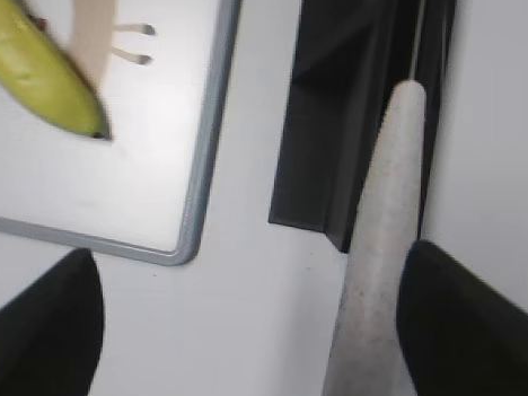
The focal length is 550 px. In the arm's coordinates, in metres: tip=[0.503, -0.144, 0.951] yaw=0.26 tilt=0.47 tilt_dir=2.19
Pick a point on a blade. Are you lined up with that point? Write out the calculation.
Blade: at (381, 253)
Going straight down, the gripper lands at: (304, 226)
Gap right in the image: about 0.030 m
Gap up in the image: about 0.003 m
Image right, in the arm's axes = (cos(yaw), sin(yaw)) = (cos(0.26), sin(0.26)) = (0.966, 0.257)
Image up, in the arm's axes = (-sin(yaw), cos(yaw)) = (-0.257, 0.966)
Move = gap right * image right + gap up * image up = 0.030 * (0.966, 0.257) + 0.003 * (-0.257, 0.966) = (0.028, 0.011) m
New position = tip + move = (0.503, -0.144) + (0.028, 0.011) = (0.531, -0.133) m
Length of the move = sqrt(0.028^2 + 0.011^2) = 0.030 m
Lined up (within 0.02 m)? 0.030 >= 0.02, so no
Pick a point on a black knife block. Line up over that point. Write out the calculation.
Black knife block: at (335, 94)
Going straight down, the gripper lands at: (304, 226)
Gap right in the image: about 0.016 m
Gap up in the image: about 0.069 m
Image right, in the arm's axes = (cos(yaw), sin(yaw)) = (cos(0.26), sin(0.26)) = (0.966, 0.257)
Image up, in the arm's axes = (-sin(yaw), cos(yaw)) = (-0.257, 0.966)
Move = gap right * image right + gap up * image up = 0.016 * (0.966, 0.257) + 0.069 * (-0.257, 0.966) = (-0.002, 0.071) m
New position = tip + move = (0.503, -0.144) + (-0.002, 0.071) = (0.501, -0.073) m
Length of the move = sqrt((-0.002)^2 + 0.071^2) = 0.071 m
Already lined up (within 0.02 m)? 0.071 >= 0.02, so no
